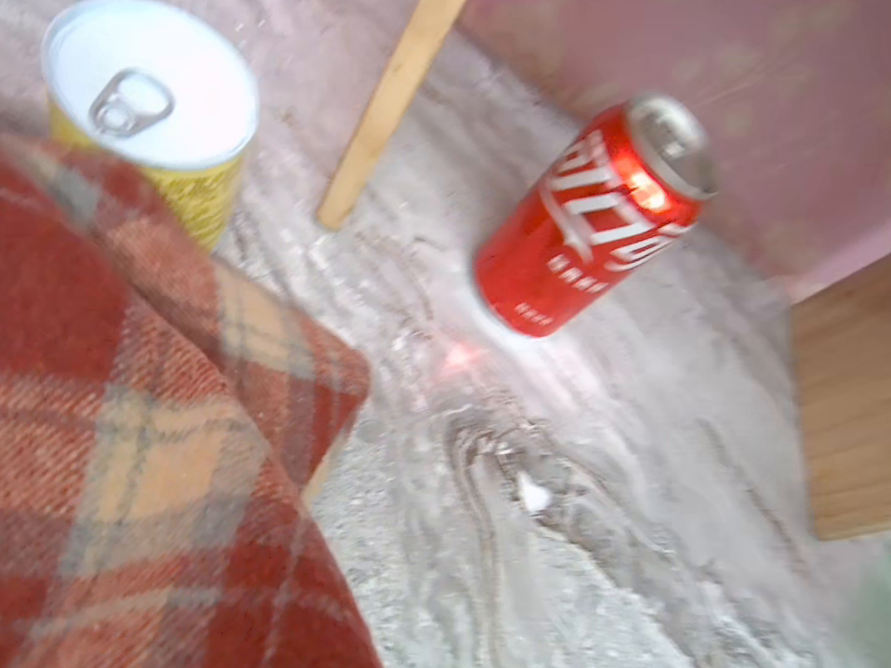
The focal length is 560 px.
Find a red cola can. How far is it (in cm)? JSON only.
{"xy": [625, 191], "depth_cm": 24.1}
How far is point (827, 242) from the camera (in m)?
0.464
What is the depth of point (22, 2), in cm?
26.9
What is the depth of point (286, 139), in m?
0.309
